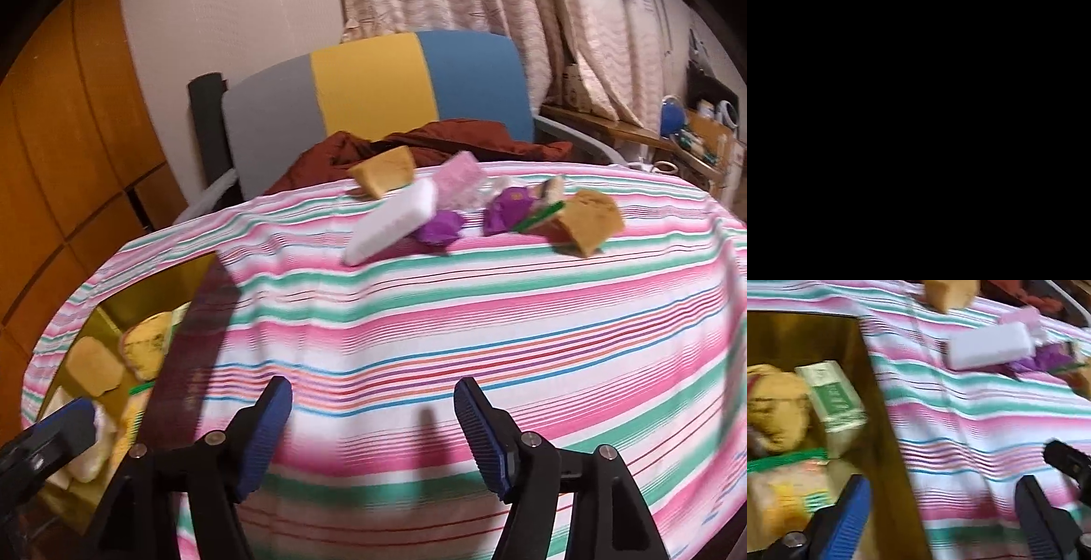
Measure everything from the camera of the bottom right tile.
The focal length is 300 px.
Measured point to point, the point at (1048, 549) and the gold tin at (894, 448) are 0.114 metres apart.
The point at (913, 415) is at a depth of 0.265 metres.
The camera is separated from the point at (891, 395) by 0.277 metres.
